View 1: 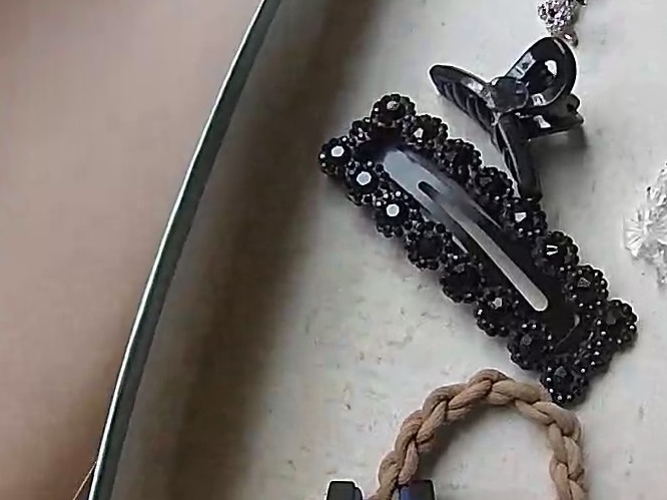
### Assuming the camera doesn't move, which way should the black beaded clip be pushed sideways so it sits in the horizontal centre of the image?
Left.

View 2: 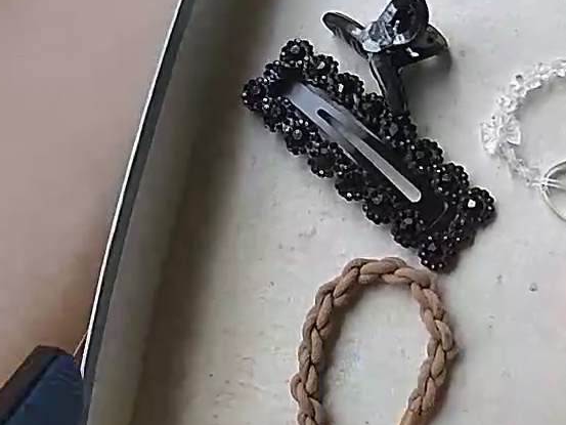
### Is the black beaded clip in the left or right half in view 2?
Right.

